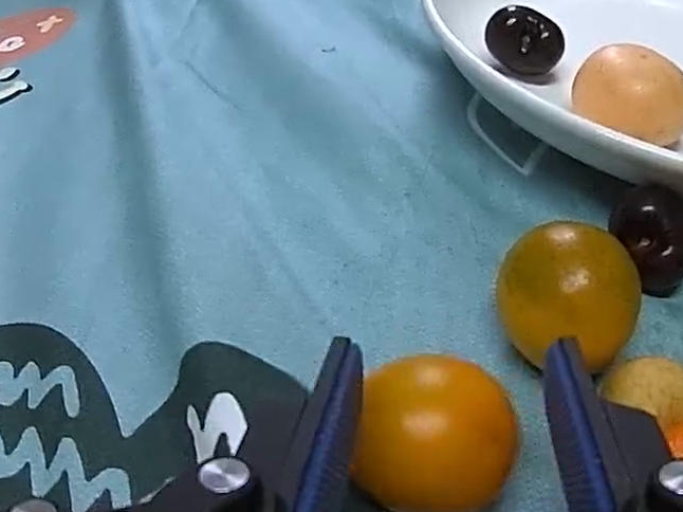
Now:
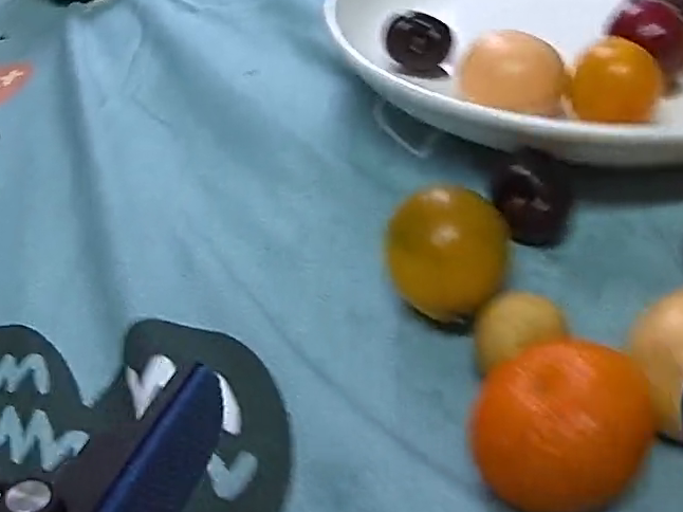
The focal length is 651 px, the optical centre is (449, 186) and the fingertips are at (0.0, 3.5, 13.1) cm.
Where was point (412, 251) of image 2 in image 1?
[539, 296]
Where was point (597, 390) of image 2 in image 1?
out of view
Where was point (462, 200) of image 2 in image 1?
[592, 240]
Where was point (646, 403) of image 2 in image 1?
out of view
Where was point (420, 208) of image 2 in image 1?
[546, 245]
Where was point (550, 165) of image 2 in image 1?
[676, 204]
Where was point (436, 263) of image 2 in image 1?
[566, 313]
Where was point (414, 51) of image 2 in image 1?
[521, 50]
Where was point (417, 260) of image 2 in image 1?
[543, 307]
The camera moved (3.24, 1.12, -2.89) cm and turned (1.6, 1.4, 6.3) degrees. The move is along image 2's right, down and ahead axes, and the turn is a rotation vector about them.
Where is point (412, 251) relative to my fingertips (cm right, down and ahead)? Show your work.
Match in image 1: (539, 296)
Lens distortion: small
Corrected for the turn = (539, 296) rotated by (-1.6, -1.4, -6.3) degrees = (536, 305)
Disparity in x = 536 - 412 = 124 px
Pixels from centre = 536 - 449 = 87 px
Depth = (focal length × move right - pixels from centre × move ahead) / disparity = (651 × 3.24 - 87 × (-2.89)) / 124 = (2109.24 - (-251.43)) / 124 = 2360.67 / 124 = 19.0 cm
Right of the camera = (x - centre x) × depth / focal length = (412 - 449) × 19.0 / 651 = -1.1 cm
Down from the camera = (y - centre y) × depth / focal length = (251 - 186) × 19.0 / 651 = 1.9 cm
Offset = (right, down, depth) - fingertips = (-1.1, 1.9, 19.0) - (0.0, 3.5, 13.1) = (-1.1, -1.6, 5.9) cm
If I closed now, would that point be between the fingertips? no
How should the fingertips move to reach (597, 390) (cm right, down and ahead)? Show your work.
Match in image 1: out of view, so can't triangulate
Depth ≈ 14.1 cm
Right of the camera ≈ 3.4 cm
Down from the camera ≈ 4.7 cm
Offset = (right, down, depth) - fingertips = (3.4, 4.7, 14.1) - (0.0, 3.5, 13.1) = (3.4, 1.2, 1.0) cm
If I closed now, would that point be between the fingertips? maybe
